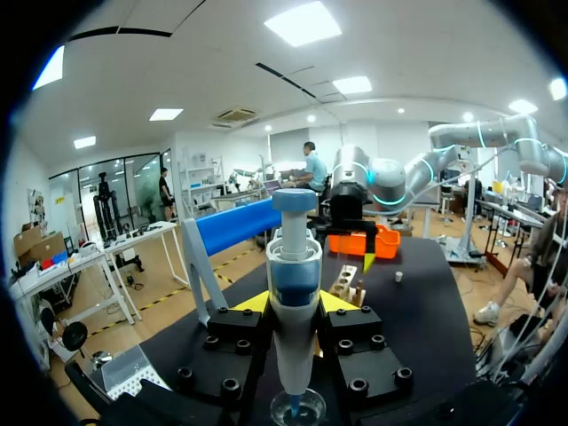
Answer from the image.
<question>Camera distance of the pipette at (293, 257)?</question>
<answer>Its depth is about 8.6 centimeters.</answer>
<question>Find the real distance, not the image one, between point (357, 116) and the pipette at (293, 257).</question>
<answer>Somewhere around 532.9 centimeters.</answer>
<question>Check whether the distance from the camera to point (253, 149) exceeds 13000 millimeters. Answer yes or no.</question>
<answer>No</answer>
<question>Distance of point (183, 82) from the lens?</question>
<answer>Looks like 182.2 centimeters.</answer>
